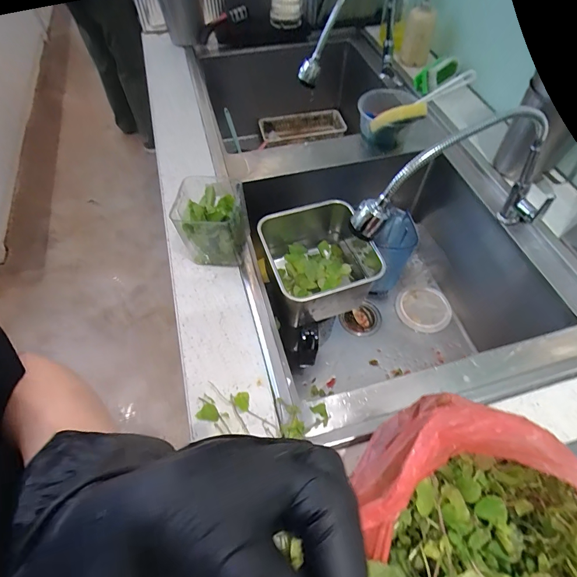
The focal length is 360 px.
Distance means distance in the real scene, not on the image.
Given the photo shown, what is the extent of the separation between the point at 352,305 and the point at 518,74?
88.9 centimetres

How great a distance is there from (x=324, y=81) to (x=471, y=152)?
0.620 metres

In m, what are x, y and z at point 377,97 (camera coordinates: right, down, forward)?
(0.202, -0.432, 0.808)

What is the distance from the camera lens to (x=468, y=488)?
32.9cm

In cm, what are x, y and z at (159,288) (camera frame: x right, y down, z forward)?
(-55.0, -0.1, 153.3)

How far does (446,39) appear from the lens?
96.0 cm

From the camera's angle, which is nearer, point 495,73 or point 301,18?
point 495,73

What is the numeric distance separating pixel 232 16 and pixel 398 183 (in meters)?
0.838

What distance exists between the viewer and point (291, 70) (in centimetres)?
110.8

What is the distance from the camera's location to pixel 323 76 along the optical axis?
3.848 feet

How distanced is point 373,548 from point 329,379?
54.0cm

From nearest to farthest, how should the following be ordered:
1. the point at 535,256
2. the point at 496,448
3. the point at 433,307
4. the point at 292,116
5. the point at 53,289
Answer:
1. the point at 496,448
2. the point at 535,256
3. the point at 433,307
4. the point at 292,116
5. the point at 53,289

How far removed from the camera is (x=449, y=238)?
977 mm

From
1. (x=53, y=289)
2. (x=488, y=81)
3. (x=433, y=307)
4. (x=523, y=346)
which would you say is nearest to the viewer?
(x=523, y=346)

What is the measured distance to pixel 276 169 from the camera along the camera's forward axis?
85.2cm

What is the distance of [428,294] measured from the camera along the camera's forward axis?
92.4cm

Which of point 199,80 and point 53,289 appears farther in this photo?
point 53,289

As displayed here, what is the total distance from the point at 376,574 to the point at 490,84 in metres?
1.211

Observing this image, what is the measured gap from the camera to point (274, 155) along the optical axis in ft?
2.820

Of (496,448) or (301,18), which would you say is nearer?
(496,448)

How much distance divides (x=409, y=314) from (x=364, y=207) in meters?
0.457

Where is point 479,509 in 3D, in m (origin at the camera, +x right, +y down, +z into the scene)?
(0.169, 0.196, 0.317)

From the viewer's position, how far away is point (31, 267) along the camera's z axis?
1553 mm
